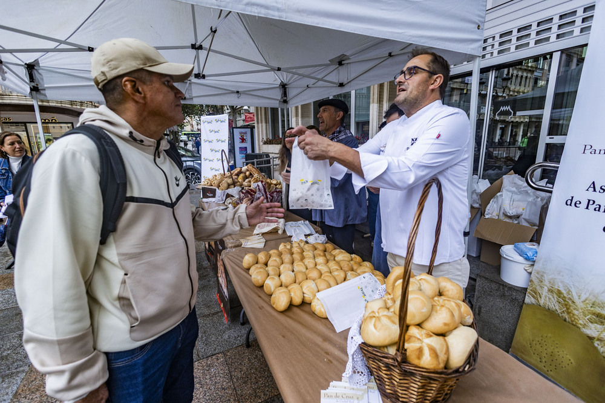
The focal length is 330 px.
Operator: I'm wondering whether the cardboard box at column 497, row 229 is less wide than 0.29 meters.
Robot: no
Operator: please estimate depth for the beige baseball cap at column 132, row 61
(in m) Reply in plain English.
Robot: That's 0.82 meters.
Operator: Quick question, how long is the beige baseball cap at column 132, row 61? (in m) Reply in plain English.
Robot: Probably 0.25 meters.
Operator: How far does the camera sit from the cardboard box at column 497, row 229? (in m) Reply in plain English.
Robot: I'd estimate 2.02 meters.
